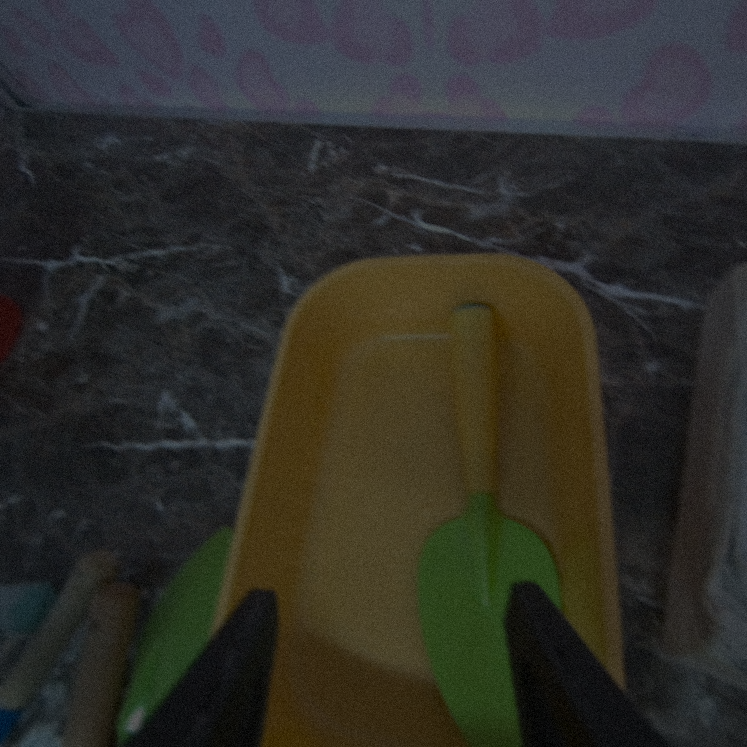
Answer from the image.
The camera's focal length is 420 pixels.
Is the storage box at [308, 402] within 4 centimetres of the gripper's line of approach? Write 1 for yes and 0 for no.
0

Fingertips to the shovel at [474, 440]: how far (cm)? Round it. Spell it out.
fifteen centimetres

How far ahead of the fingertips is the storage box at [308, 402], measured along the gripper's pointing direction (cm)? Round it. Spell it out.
sixteen centimetres

